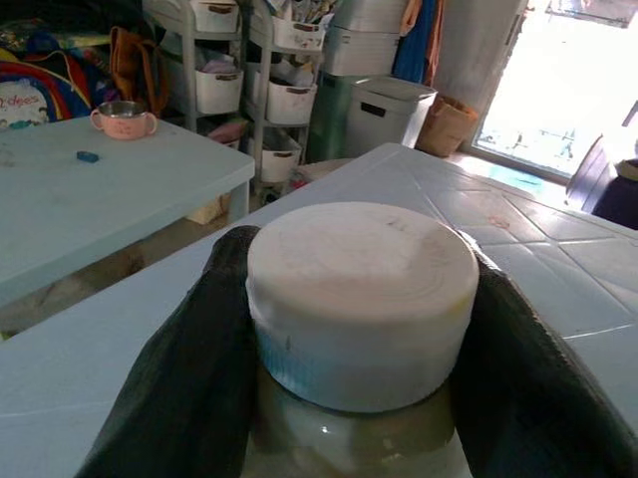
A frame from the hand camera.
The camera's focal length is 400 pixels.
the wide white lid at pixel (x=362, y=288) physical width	3.3 centimeters
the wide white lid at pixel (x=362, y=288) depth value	5.9 centimeters
